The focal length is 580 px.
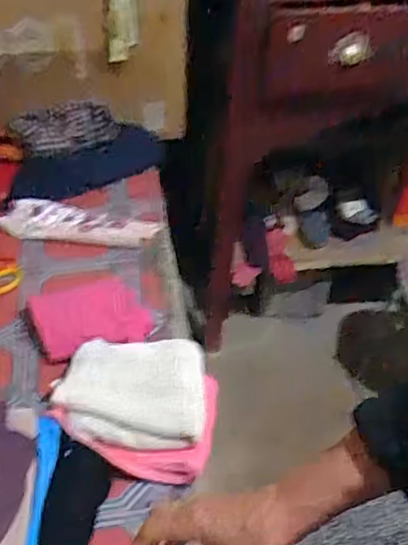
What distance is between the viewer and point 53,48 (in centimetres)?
138.7

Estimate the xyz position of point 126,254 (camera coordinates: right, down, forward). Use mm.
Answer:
(-143, -24, 1058)

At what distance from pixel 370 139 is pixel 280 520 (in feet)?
4.653

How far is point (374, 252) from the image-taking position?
5.702ft

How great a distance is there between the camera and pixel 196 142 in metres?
1.460

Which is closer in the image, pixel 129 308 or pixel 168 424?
pixel 168 424

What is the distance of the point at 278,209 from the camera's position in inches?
69.74

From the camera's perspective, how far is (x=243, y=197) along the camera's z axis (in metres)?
1.678

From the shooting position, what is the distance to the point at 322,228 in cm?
187.6

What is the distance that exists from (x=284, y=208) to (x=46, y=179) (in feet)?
2.376

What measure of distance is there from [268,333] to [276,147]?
54.4cm

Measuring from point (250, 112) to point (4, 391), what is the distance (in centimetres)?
91.8

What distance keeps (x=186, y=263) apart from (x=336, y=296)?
0.488 metres

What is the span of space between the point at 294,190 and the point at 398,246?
1.083ft

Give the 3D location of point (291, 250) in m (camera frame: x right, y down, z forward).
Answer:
(0.247, -0.045, 1.793)

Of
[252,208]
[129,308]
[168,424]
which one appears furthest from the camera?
[252,208]

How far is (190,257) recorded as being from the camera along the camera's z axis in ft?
5.761

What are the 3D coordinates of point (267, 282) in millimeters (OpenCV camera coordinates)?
(182, 47, 1797)

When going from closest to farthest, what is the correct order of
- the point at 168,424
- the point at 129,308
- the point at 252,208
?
the point at 168,424 < the point at 129,308 < the point at 252,208

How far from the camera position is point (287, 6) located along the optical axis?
120.8 centimetres

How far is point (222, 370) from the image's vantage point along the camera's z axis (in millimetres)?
1730
